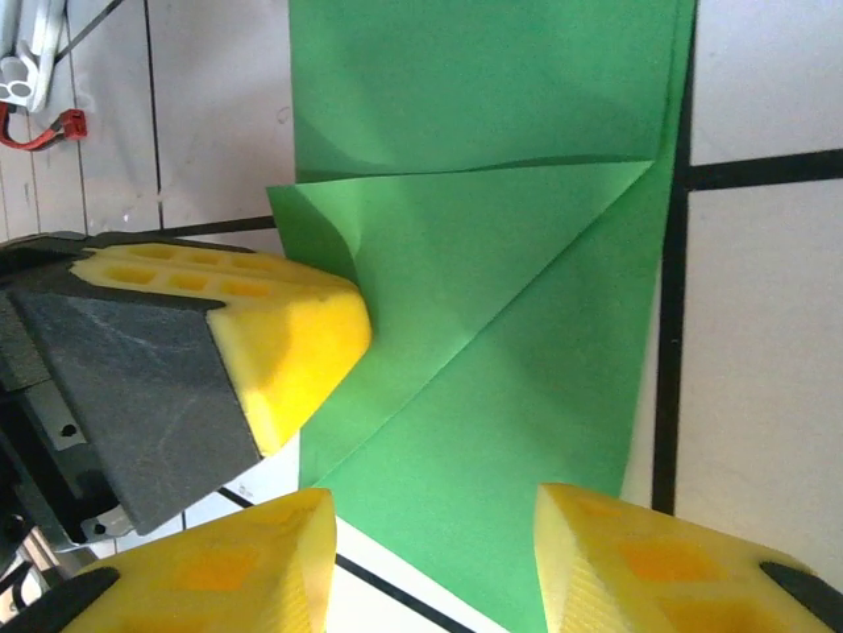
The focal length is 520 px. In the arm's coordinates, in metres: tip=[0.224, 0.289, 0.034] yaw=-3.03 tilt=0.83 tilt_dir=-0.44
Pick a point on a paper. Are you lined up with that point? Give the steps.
Paper: pixel (507, 277)
Spot straight below the gripper: (507, 477)
Offset right in the image: about 0.002 m
Offset up in the image: about 0.042 m
Image right, in the arm's axes = (cos(yaw), sin(yaw)) = (cos(-3.03), sin(-3.03)) = (-0.994, -0.111)
Image up, in the arm's axes = (-sin(yaw), cos(yaw)) = (0.111, -0.994)
Move = offset right * image right + offset up * image up = 0.002 * (-0.994, -0.111) + 0.042 * (0.111, -0.994) = (0.003, -0.042) m
Target = tip + move = (0.224, 0.289) + (0.003, -0.042) = (0.227, 0.247) m
Distance to move = sqrt(0.003^2 + (-0.042)^2) = 0.042 m
Lined up (within 0.02 m)? 0.042 >= 0.02, so no
